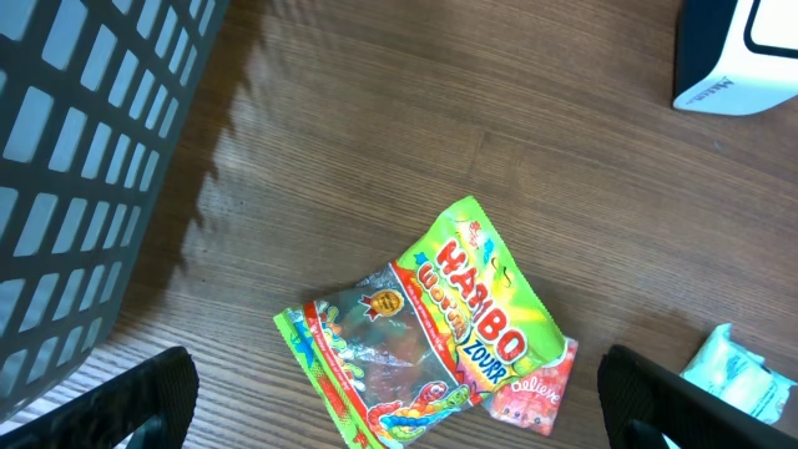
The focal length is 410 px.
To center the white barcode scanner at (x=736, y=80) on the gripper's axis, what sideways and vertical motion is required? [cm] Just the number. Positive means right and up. (25.8, 3.7)
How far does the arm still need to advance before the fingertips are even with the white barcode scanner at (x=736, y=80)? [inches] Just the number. 10.0
